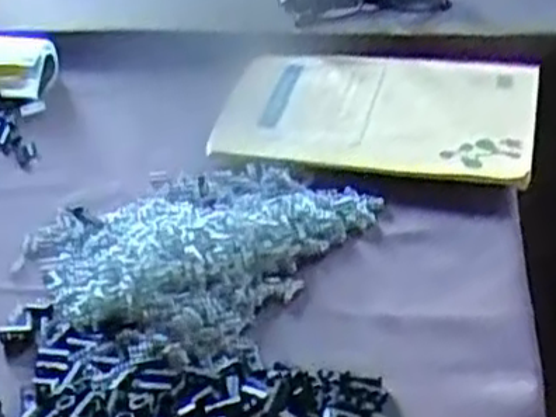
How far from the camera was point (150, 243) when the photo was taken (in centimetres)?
51.3

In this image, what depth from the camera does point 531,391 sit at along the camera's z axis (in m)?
0.457

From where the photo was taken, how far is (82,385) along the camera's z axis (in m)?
0.462

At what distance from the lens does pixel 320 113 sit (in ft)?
2.056

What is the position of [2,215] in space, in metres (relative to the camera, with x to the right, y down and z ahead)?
(-0.184, 0.005, 0.600)

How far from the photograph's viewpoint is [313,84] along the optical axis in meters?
0.654

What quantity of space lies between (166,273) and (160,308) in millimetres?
21

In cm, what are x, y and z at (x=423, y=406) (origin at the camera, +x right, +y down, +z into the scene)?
(7.2, 9.8, 45.1)

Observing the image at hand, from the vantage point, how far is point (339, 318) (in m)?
0.500

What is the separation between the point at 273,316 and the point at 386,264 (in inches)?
3.02

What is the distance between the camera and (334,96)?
642mm

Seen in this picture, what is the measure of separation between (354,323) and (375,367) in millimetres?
35

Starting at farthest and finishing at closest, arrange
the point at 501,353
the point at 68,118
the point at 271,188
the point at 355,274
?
the point at 68,118
the point at 271,188
the point at 355,274
the point at 501,353

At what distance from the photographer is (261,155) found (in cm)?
59.9

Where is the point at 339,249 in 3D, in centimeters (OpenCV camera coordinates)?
(3.6, 2.4, 53.8)

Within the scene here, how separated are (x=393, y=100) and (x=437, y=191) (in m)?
0.097

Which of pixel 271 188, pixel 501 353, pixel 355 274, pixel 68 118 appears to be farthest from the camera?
pixel 68 118

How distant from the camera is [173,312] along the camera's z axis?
0.489 meters

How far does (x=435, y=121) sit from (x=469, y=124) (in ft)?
0.073

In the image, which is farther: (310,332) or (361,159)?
(361,159)

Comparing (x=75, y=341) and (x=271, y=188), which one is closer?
(x=75, y=341)

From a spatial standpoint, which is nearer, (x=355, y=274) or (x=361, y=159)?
(x=355, y=274)

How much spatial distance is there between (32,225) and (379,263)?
0.718ft
